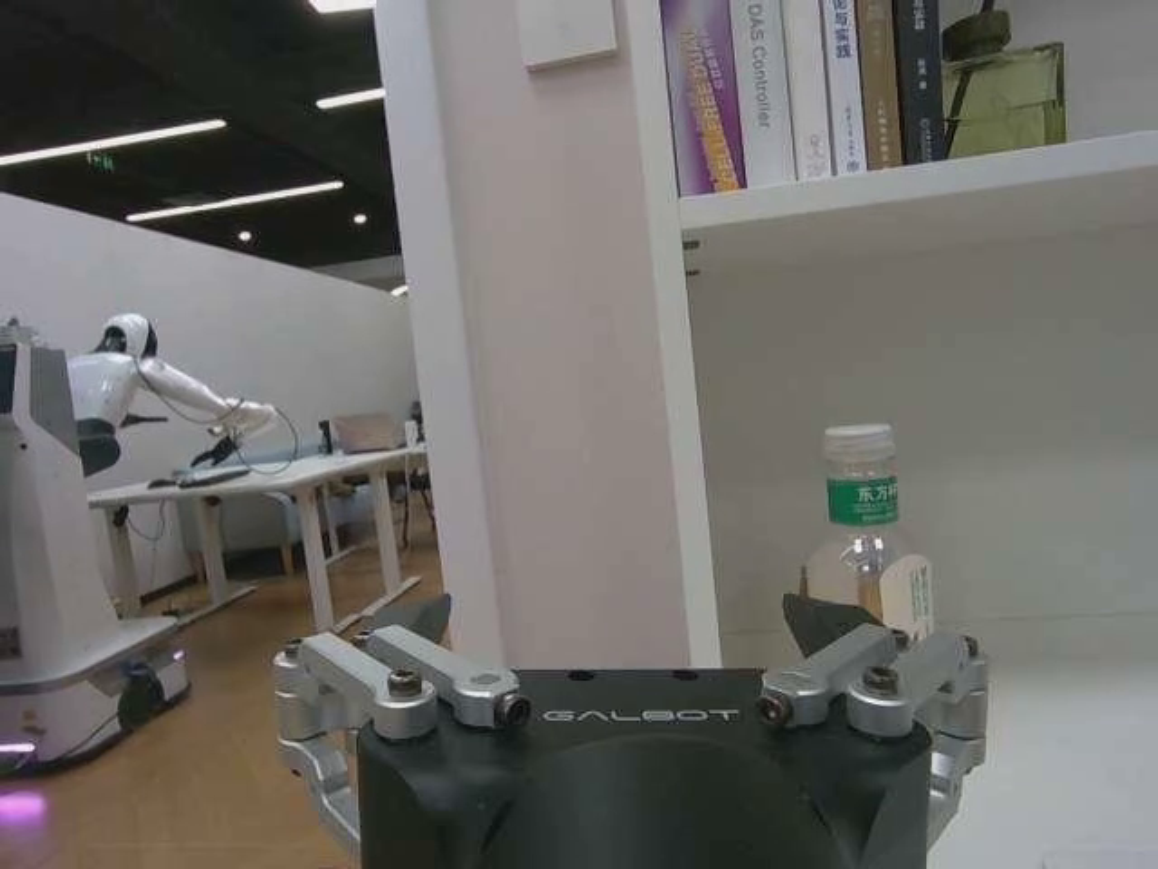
the green label located at (858,502) longest dimension = 3.8 cm
measured depth of the white cap located at (845,442) = 42.1 cm
required jaw opening for the green label located at (858,502) = 2.7 cm
sensor-to-bottle located at (865,565) distance = 41.4 cm
